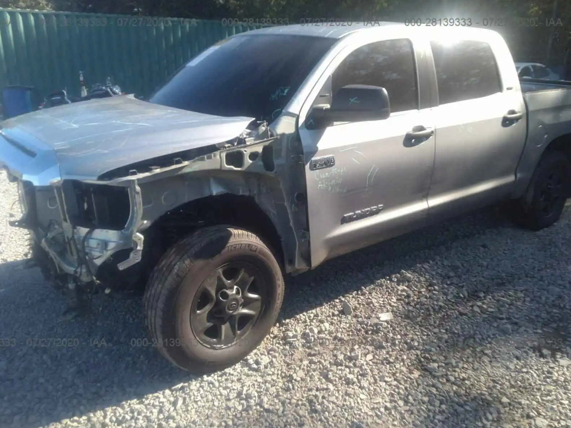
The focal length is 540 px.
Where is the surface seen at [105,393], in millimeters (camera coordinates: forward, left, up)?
(3080, 1003, -1002)

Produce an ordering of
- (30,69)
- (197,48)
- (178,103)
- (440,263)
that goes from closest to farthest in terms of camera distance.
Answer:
(178,103) < (440,263) < (30,69) < (197,48)

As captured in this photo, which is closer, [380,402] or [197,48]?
[380,402]

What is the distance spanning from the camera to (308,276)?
4.48 m

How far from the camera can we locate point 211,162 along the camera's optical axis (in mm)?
2885

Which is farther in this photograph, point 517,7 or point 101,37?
point 517,7

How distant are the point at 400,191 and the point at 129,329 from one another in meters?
2.11

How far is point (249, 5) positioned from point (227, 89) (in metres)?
20.4

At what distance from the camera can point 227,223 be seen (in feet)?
11.1

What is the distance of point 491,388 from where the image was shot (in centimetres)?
305

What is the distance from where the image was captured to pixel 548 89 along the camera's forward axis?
519cm

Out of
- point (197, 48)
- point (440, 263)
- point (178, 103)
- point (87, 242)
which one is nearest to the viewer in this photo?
point (87, 242)

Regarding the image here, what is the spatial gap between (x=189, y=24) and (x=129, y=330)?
11475 millimetres

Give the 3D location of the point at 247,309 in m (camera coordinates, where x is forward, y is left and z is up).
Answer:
(3.26, 0.23, -0.57)

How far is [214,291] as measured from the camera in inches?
122

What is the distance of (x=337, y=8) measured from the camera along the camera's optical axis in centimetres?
1936

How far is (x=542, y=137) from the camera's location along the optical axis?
16.1 ft

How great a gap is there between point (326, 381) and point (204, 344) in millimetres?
734

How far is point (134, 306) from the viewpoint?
401 cm

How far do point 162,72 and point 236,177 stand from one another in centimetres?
1113

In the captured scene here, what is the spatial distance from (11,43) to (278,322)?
10365 mm

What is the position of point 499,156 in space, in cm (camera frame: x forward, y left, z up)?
(457, -182, 49)

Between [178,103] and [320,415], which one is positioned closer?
[320,415]
